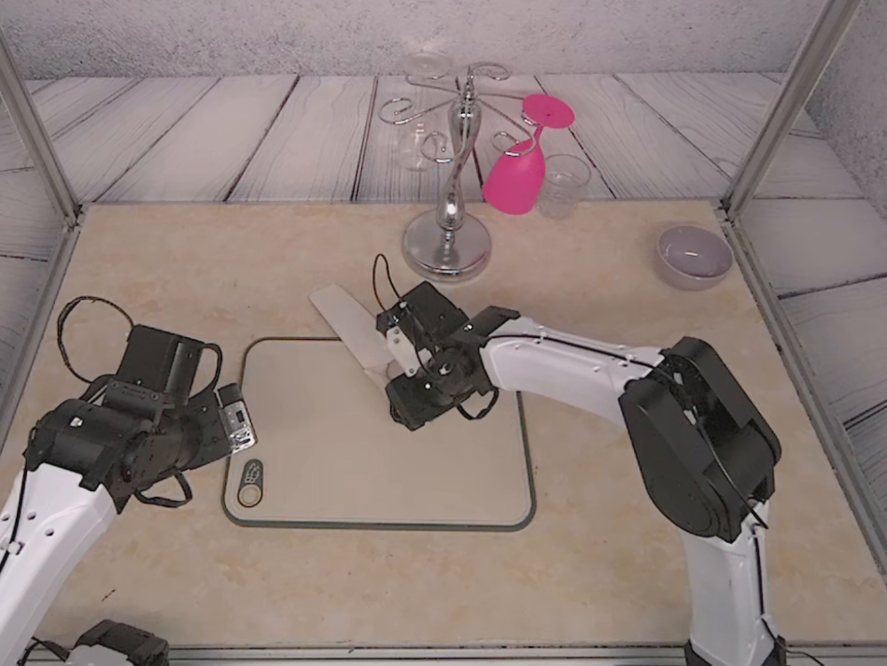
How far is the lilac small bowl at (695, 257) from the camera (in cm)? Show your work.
Edges: (654, 257), (736, 257)
True size ≈ 13.3 cm
Size in pixels = 736 − 654 = 82 px
Focal length ≈ 710 px
Distance from the camera = focal length × true size / size in pixels = 710 × 13.3 / 82 = 115.2 cm
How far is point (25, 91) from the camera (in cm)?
108.7
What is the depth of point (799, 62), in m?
1.046
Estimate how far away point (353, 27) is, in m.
1.024
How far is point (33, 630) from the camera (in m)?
0.460
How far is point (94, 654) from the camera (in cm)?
63.6
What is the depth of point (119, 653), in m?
0.645
